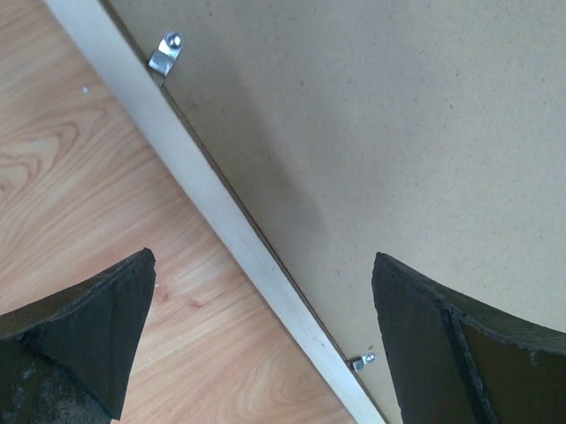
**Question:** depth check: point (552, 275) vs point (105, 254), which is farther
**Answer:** Point (552, 275)

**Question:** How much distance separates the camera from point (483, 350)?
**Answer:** 3.0 inches

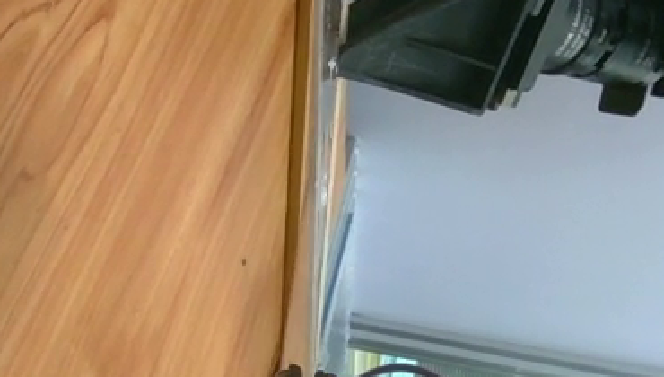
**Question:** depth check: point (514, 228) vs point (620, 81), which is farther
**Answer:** Point (514, 228)

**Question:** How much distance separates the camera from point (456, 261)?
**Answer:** 31.4 inches

